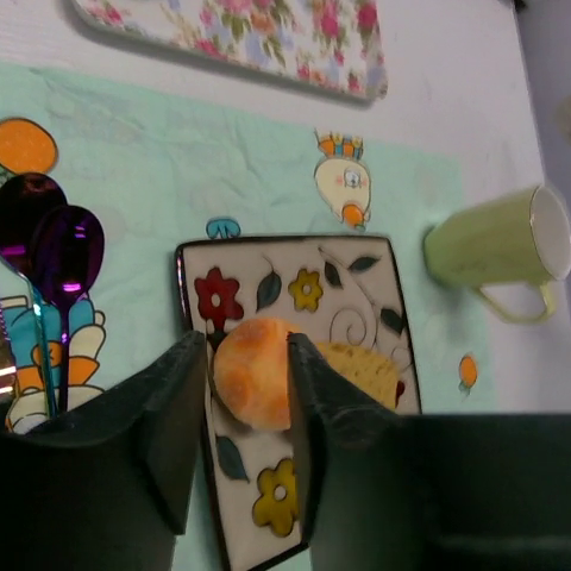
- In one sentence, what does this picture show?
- It shows a gripper over a decorated plate of what looks like bread on a cartoon-printed cloth, with a mug, spoons and a floral tray around it.
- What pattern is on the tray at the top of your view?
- It has a floral pattern with pink flowers and green leaves on a pale background.
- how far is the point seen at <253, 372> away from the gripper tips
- ~0.124 meters
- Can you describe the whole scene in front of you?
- A dark gripper reaches over a patterned plate holding a round, bun-like item and a tan, bread-like piece. The plate sits on a mint green cloth with cartoon prints, with a green mug lying on its side to the right and shiny dark purple spoons to the left. Part of a floral tray shows at the top on a pale surface.
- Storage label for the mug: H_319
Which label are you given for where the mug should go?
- The mug should go to H_319.
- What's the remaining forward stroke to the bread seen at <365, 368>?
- ~0.095 meters
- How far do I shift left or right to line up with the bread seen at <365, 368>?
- 0.082 meters to the right
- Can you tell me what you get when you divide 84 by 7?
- 84 divided by 7 is 12.
